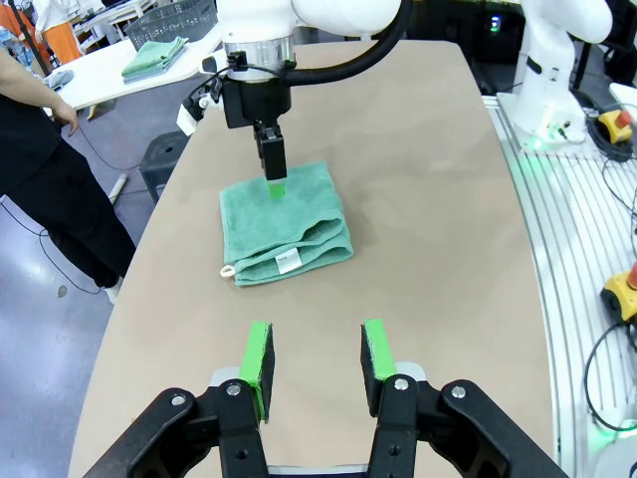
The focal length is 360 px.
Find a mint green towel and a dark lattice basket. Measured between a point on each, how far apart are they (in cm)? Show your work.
Mint green towel: at (284, 219), depth ≈ 50.0 cm
Dark lattice basket: at (183, 15), depth ≈ 98.1 cm
Gap in the image plane ≈ 83.8 cm
Depth gap = 98.1 − 50.0 = 48.1 cm
Distance = √(gap in the image plane² + depth gap²) = √(83.8² + 48.1²) = 96.6 cm
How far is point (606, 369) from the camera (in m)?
0.436
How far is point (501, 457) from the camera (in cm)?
6.9
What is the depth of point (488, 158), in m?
0.548
